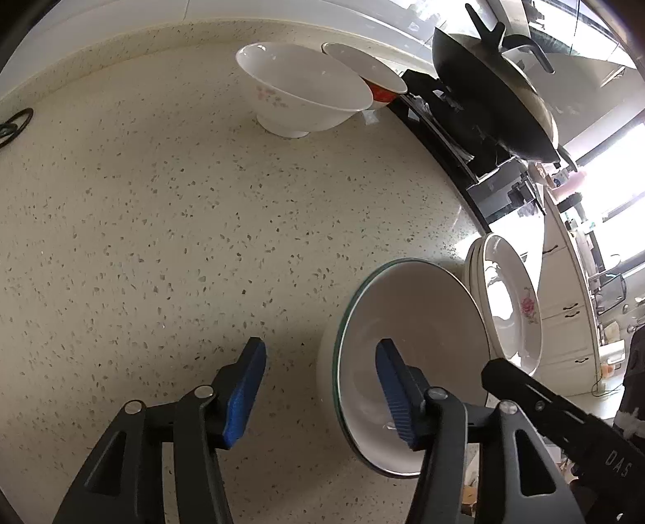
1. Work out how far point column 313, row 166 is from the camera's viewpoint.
19.6 centimetres
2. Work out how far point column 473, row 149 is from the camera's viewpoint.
30.5 centimetres
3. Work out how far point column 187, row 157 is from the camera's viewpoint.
15.3 centimetres
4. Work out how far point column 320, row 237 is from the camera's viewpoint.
17.2 centimetres
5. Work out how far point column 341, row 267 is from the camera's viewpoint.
17.1 centimetres
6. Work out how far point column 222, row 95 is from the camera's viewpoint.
19.0 centimetres
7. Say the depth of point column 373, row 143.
24.8 centimetres
